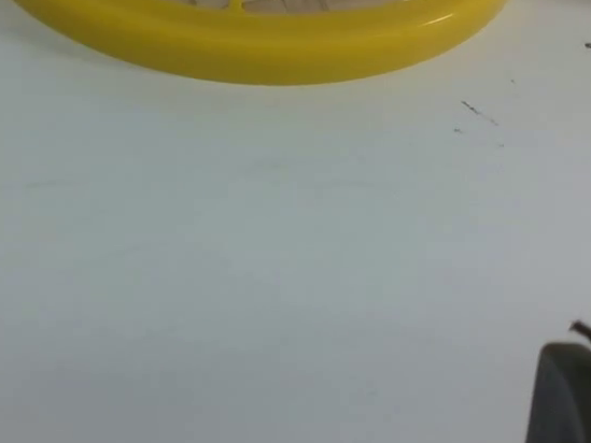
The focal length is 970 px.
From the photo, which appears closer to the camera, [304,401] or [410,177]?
[304,401]

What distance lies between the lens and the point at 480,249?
10.84 inches

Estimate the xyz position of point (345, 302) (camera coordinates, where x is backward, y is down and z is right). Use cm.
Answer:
(-25.7, 2.1, 1.3)

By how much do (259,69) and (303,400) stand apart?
11.9 centimetres

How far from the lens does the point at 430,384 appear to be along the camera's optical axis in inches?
9.56

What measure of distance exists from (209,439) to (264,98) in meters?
0.123

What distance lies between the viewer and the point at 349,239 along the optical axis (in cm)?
27.2

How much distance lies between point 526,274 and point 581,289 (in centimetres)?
1.5

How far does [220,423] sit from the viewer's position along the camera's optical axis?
228 millimetres

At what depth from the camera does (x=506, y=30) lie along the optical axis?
1.145 feet

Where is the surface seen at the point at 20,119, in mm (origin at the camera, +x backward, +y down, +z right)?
(-287, -31, -83)

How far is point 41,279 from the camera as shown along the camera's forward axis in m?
0.248

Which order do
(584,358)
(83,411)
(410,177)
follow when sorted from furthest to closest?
(410,177) → (83,411) → (584,358)

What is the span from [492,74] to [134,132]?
12.4 cm

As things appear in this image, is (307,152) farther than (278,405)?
Yes

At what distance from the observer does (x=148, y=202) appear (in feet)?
0.888

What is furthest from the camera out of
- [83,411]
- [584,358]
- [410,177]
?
[410,177]

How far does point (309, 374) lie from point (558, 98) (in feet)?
0.470

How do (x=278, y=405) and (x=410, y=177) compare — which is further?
(x=410, y=177)

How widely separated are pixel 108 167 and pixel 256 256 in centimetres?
5.3

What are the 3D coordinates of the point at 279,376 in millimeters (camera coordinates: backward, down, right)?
(-238, 38, -4)

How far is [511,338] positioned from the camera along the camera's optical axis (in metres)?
0.256

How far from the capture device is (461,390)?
0.243 metres
